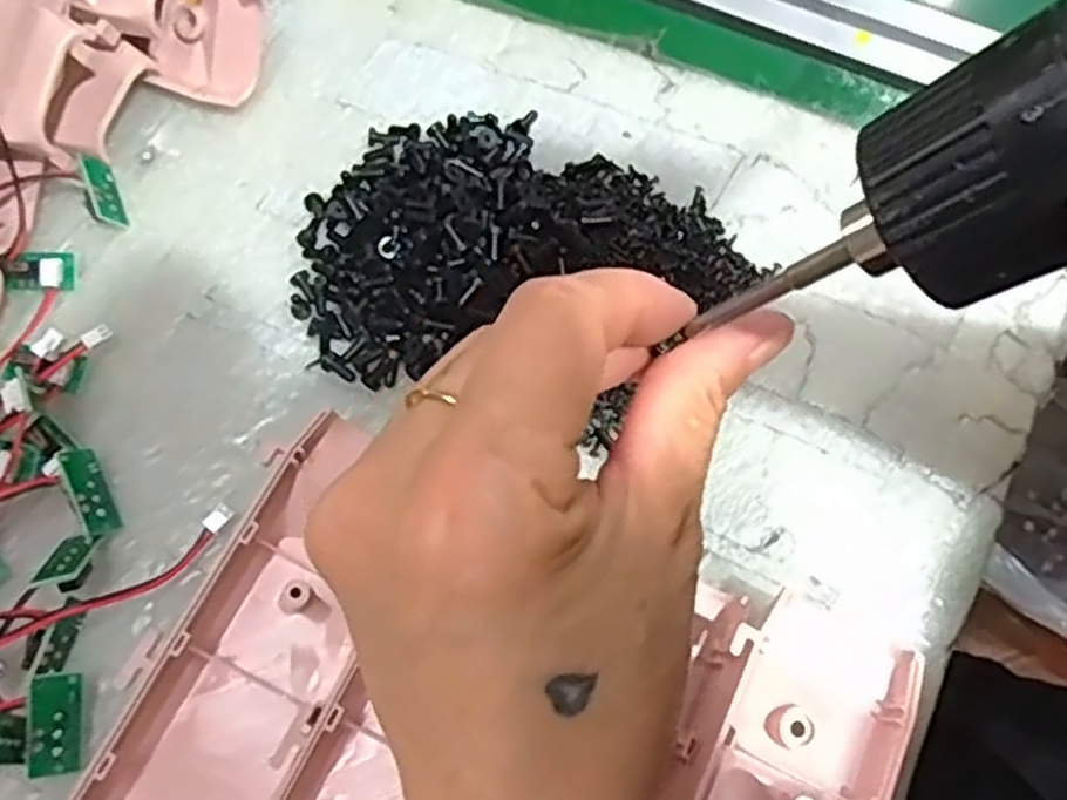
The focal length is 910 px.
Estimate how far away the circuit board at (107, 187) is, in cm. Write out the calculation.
Edge pixels: (89, 155), (112, 226)
Actual span ~ 2.9 cm
Span in the image = sqrt((112 - 89)**2 + (226 - 155)**2) = 75 px
Distance from the camera = focal length * actual span / span in the image = 910 * 2.9 / 75 = 35.2 cm
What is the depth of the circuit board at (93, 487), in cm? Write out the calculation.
Edge pixels: (70, 448), (104, 536)
Actual span ~ 3.1 cm
Span in the image = sqrt((104 - 70)**2 + (536 - 448)**2) = 94 px
Distance from the camera = focal length * actual span / span in the image = 910 * 3.1 / 94 = 30.0 cm
